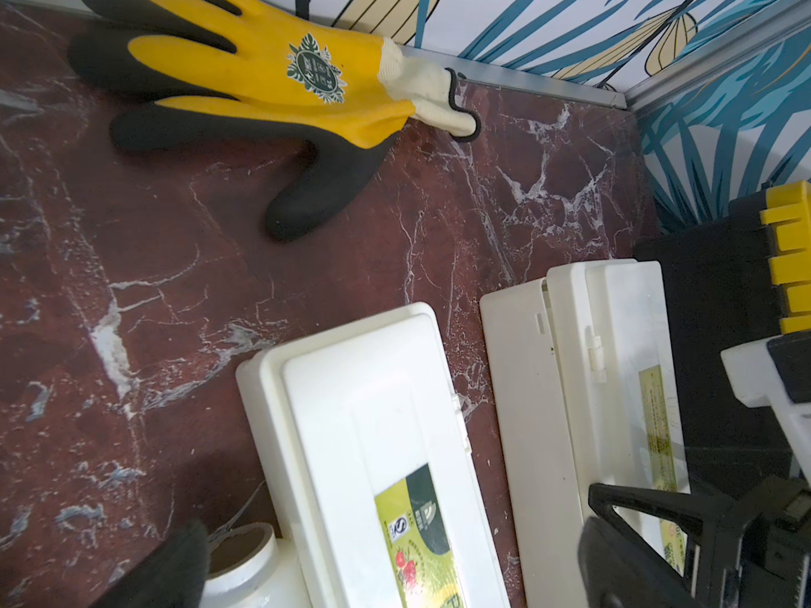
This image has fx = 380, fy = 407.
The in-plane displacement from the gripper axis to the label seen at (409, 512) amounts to 1 centimeter to the right and 5 centimeters down.
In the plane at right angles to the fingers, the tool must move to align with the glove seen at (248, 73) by 8 centimeters to the left and 11 centimeters up.
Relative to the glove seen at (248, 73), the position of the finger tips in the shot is lower.
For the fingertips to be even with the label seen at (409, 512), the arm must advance 5 centimeters.
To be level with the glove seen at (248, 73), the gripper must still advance 19 centimeters.
